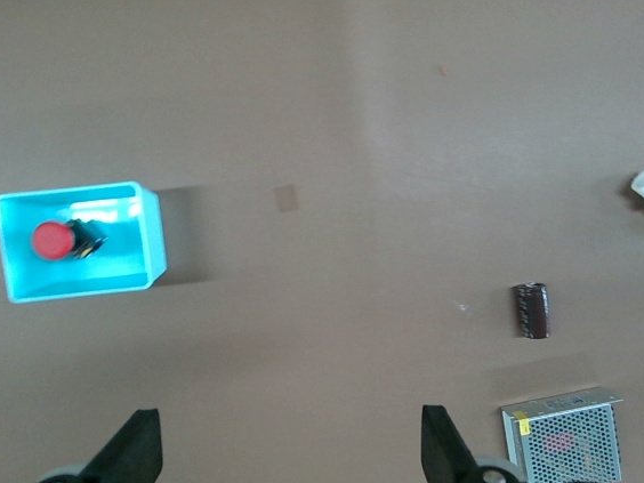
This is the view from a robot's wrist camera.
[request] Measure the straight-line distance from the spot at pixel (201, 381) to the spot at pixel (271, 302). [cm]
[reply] Roughly 13.0 cm.
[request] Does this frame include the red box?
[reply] No.
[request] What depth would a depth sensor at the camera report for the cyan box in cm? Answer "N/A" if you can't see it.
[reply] Roughly 47.6 cm.
